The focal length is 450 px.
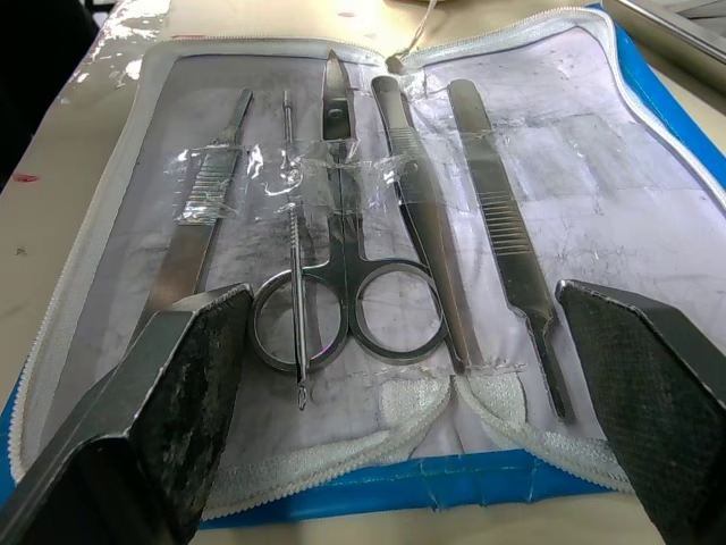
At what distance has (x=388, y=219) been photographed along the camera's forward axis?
11.3cm

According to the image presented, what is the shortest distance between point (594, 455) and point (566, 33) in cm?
15.3

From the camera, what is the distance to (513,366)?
87 mm

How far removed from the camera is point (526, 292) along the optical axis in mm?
98

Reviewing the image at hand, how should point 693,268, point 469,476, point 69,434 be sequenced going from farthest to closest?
point 693,268 > point 469,476 > point 69,434

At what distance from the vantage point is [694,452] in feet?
0.20

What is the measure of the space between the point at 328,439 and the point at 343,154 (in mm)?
81

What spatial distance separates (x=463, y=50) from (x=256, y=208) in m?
0.10

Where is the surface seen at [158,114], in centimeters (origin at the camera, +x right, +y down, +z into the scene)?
(-6.7, -5.2, 14.7)

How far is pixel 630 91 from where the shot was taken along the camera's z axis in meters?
0.14

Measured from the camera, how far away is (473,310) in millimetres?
95

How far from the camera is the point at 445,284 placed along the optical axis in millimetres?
100

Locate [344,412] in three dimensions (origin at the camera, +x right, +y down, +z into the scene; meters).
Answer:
(-0.003, 0.027, 0.083)

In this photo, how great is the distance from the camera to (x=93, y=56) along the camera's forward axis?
19.5 centimetres

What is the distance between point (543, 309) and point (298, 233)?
2.36 inches

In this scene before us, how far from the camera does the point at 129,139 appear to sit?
5.26 inches

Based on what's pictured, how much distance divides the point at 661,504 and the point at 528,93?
124 mm

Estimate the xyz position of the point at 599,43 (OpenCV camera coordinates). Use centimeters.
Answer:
(8.6, -8.1, 15.7)

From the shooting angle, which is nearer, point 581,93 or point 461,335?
point 461,335

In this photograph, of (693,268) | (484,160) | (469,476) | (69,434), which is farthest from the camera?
(484,160)

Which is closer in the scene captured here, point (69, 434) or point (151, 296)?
point (69, 434)

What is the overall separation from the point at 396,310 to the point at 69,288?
0.07 metres

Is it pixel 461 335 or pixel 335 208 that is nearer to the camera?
pixel 461 335
